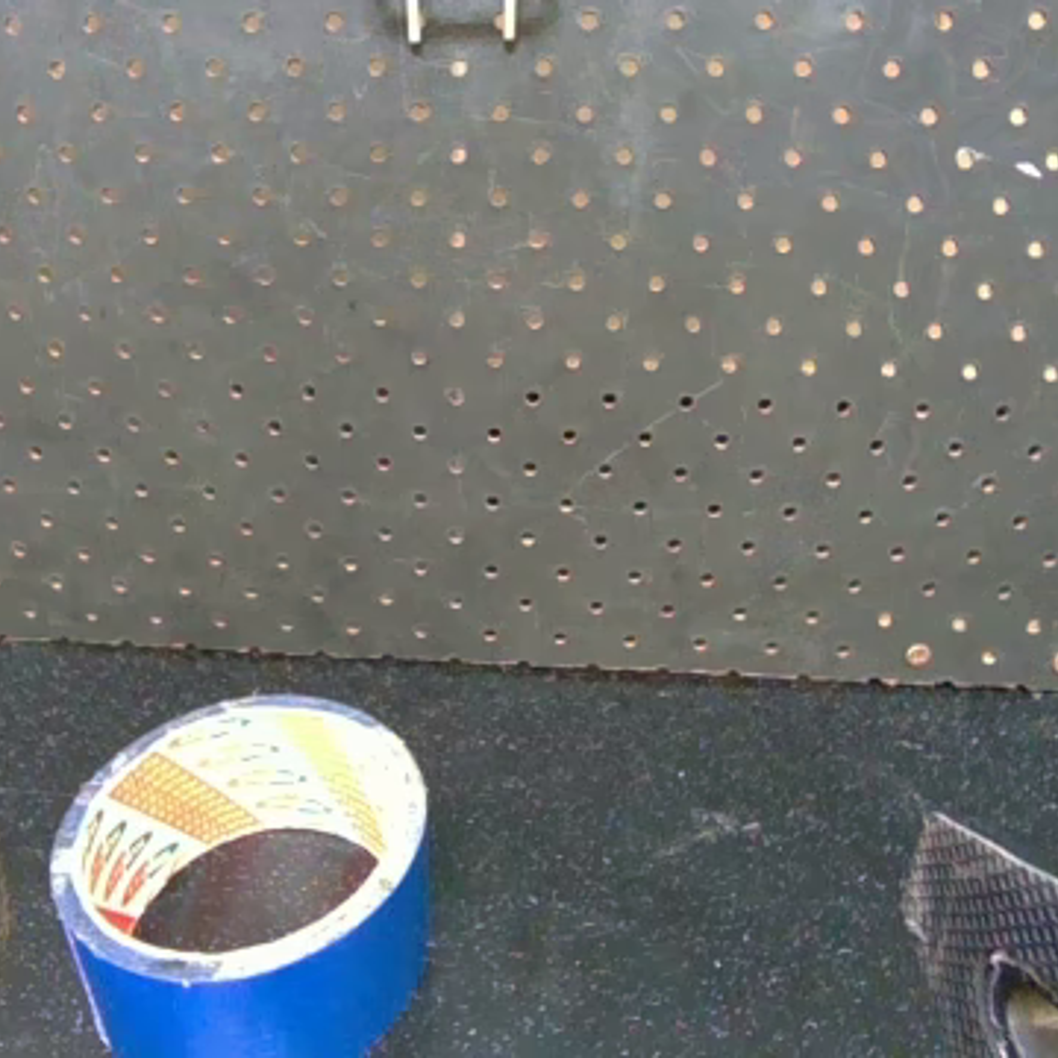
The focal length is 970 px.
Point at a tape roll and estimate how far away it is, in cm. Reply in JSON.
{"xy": [239, 847], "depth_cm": 29.0}
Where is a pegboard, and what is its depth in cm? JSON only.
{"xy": [742, 336], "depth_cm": 30.9}
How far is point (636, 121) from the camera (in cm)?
29.0
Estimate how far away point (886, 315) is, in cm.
30.2
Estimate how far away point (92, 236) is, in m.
0.320
